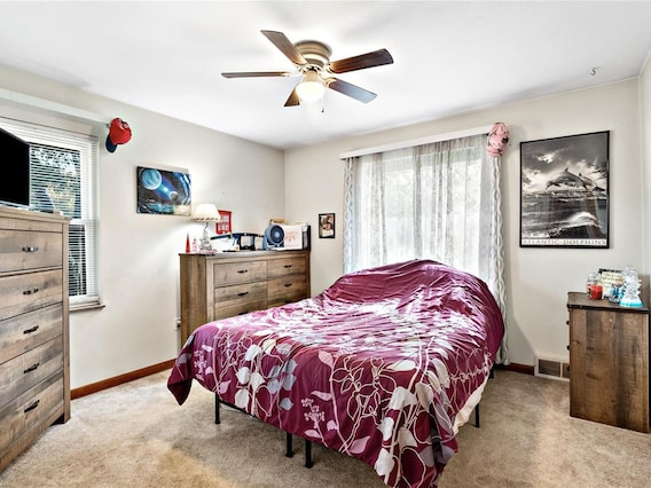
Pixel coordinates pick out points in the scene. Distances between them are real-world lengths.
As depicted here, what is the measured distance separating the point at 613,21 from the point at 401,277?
2423 mm

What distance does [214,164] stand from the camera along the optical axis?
13.8 feet

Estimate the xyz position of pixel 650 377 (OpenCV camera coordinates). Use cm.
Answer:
(231, 95, 251)

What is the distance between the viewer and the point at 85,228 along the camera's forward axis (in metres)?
3.17

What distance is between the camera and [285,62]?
2627 mm

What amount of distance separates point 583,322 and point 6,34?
14.0ft

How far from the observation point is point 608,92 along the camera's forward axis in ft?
9.76

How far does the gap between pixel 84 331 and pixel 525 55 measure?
4098mm

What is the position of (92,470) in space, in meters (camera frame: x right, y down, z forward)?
(-1.31, 1.27, 2.02)

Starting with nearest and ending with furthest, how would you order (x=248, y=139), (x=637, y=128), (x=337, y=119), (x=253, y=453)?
(x=253, y=453)
(x=637, y=128)
(x=337, y=119)
(x=248, y=139)

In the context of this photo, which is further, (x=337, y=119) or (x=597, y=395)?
(x=337, y=119)

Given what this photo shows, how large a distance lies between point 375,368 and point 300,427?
0.54 metres

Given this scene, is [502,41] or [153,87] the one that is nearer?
[502,41]

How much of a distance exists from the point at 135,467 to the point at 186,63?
2651mm

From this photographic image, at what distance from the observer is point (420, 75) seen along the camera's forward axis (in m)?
2.82

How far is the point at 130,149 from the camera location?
342cm

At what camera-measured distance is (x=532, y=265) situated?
3321 mm

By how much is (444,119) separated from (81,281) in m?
3.84

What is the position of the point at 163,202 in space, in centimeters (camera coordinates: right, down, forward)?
(-165, -43, 365)

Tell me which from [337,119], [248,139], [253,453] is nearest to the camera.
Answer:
[253,453]

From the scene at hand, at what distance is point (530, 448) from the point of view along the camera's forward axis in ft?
6.97

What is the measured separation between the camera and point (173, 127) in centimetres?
378

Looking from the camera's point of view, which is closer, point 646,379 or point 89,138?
point 646,379
